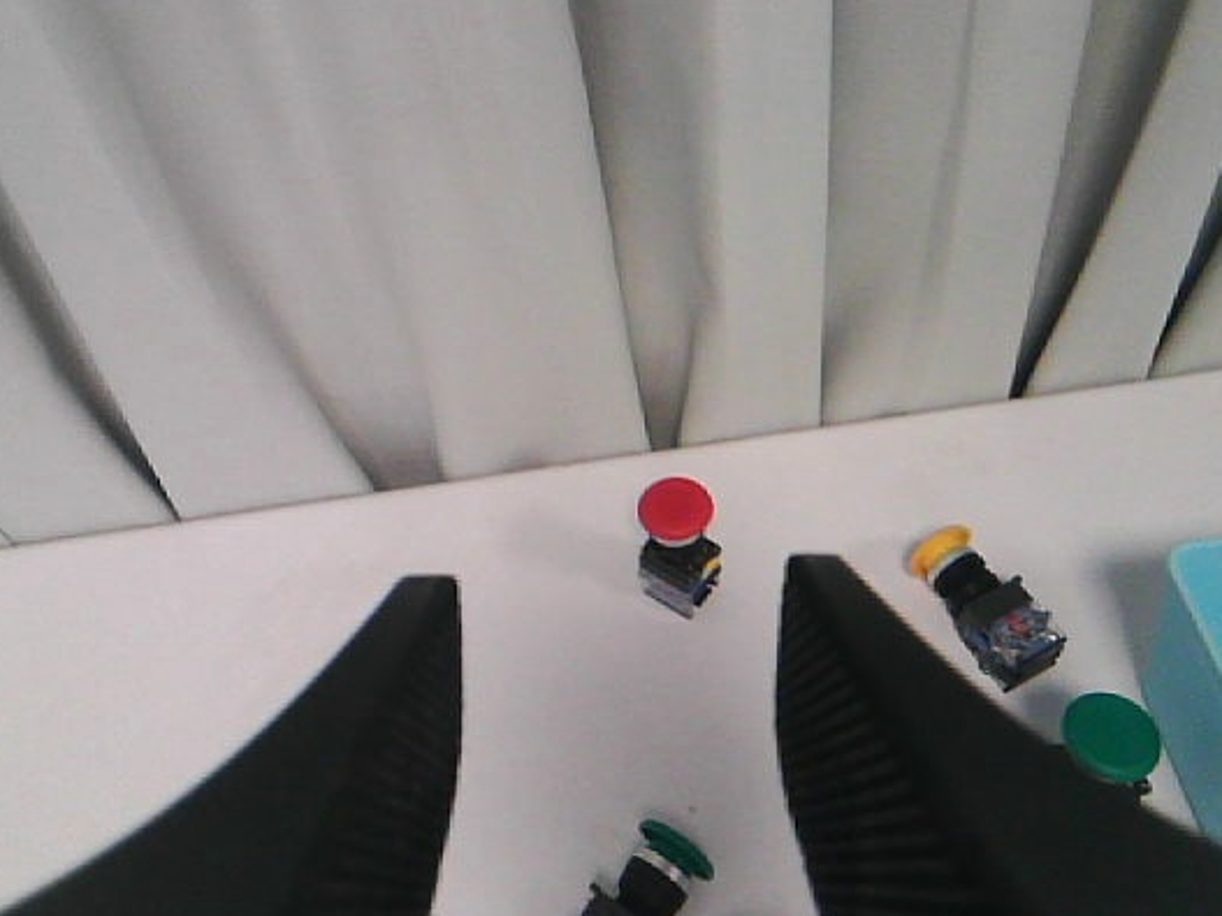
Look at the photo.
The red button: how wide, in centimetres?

3.7 cm or so.

